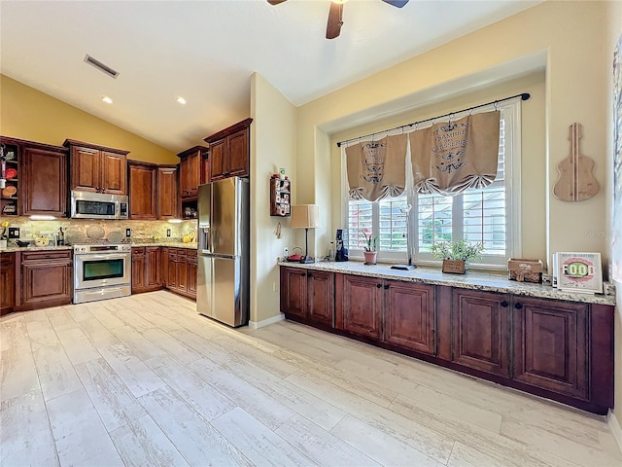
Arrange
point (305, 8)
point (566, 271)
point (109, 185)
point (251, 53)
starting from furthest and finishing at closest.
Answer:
1. point (109, 185)
2. point (251, 53)
3. point (305, 8)
4. point (566, 271)

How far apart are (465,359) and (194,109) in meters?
5.28

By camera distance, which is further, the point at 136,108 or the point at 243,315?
the point at 136,108

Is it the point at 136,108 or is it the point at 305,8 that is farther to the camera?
the point at 136,108

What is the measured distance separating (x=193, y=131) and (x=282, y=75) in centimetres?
274

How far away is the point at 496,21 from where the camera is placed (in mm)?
2496

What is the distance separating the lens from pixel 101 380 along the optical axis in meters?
2.30

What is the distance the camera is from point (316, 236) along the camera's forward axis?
399cm

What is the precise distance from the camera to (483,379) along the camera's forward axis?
2.31m

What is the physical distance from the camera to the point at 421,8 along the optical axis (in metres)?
2.48

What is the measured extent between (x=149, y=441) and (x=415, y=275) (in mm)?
2464

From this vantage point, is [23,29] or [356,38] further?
[23,29]

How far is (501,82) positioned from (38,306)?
23.7 ft

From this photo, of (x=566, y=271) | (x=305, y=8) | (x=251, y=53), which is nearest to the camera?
(x=566, y=271)

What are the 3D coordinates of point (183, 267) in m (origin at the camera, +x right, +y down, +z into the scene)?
(-2.52, 0.66, 5.27)

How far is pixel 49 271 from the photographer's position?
176 inches

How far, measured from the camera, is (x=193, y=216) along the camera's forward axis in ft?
19.5

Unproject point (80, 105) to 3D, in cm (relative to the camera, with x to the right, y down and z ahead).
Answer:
(-448, -248, 519)

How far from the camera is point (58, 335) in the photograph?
130 inches

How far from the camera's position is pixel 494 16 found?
246 cm

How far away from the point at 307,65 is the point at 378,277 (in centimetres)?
276

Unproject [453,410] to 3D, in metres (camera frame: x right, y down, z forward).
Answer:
(1.03, 1.27, 1.93)

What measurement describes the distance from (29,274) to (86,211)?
1311mm
